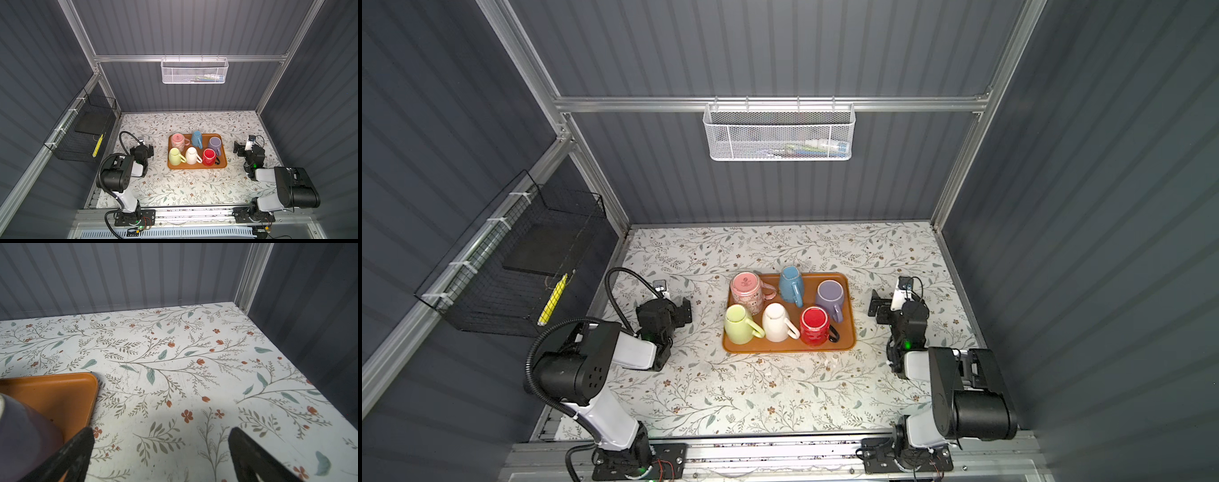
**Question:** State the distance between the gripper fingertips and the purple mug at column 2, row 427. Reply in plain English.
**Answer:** 126 mm from the fingertips.

